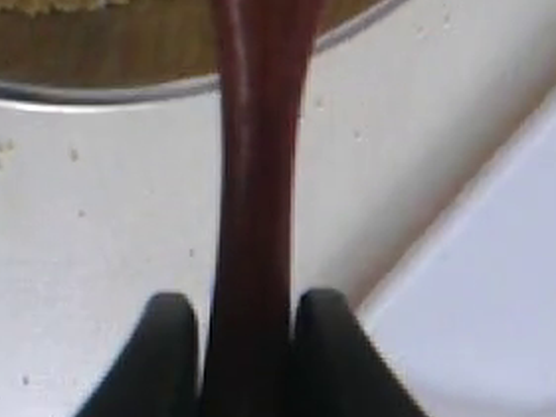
Query: If you measured from the camera, would the point at <34, 72> or the point at <501, 153> be closer?
Result: The point at <34, 72>
Query: depth check: the point at <325, 149> vs the point at <369, 22>, which is farther
Result: The point at <325, 149>
Query: I want to know how far the point at <361, 44> is from the camera. Give it in cm. No need to be exact. Write numbers in words.
Result: Twenty-five centimetres
Query: How far does the point at <440, 157> lie from the point of view of this shot (cm)? No need to be exact. Write numbers in words.
Result: Twenty-nine centimetres
Query: What is the distance between the point at <34, 72> and the point at <369, 22>, measured point to point (cm)? No need to be exact. Write numbers in words.
Result: Five centimetres
Query: Find the distance between the point at <414, 83> and the point at <325, 149>. Give it in cm. No need to be exact. Write numbers in words.
Result: Three centimetres
Query: How far back from the lens is the point at <414, 83> (cm)? No need to be exact. Write numbers in words.
Result: Twenty-seven centimetres
